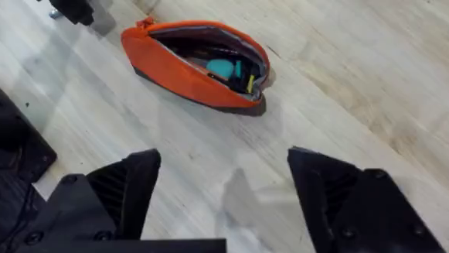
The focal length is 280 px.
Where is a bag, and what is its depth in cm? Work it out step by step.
Position in the image: (173, 71)
Edge pixels: (184, 97), (209, 21)
Span in pixels = √((209 - 184)² + (97 - 21)²) = 80 px
True span ≈ 11.3 cm
Distance = focal length × true span / span in pixels = 280 × 11.3 / 80 = 39.5 cm
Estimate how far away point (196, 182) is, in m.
0.446
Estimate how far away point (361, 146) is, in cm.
40.3
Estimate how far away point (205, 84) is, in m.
0.371
